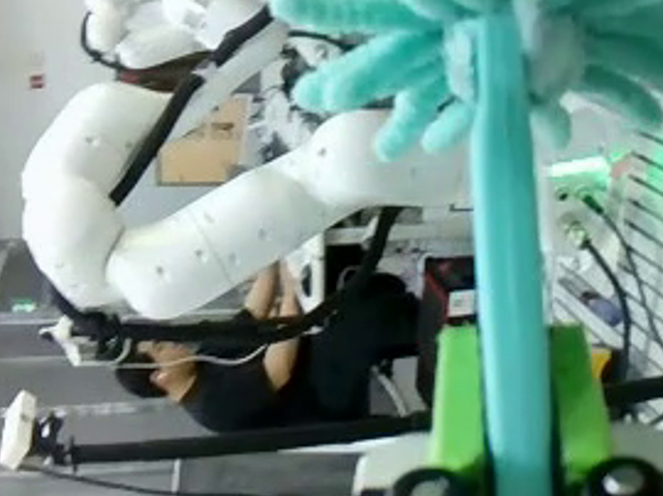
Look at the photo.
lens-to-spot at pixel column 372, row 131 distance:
970 millimetres
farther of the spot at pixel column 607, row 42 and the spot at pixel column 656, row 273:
The spot at pixel column 656, row 273
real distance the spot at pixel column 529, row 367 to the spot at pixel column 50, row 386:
4884 millimetres
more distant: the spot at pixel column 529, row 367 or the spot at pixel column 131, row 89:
The spot at pixel column 131, row 89
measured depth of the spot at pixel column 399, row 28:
144 millimetres
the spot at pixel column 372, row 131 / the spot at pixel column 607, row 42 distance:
834 millimetres
